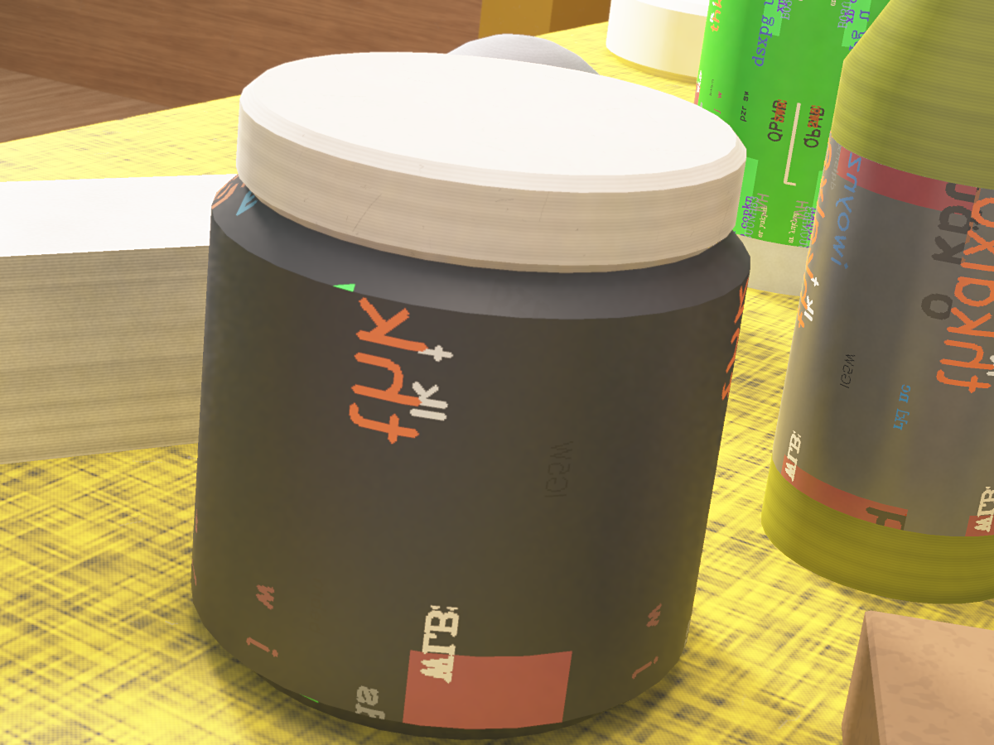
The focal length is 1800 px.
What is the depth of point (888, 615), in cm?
29.8
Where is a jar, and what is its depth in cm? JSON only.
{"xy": [464, 387], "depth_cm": 26.3}
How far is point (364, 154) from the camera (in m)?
0.260
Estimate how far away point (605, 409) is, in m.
0.269
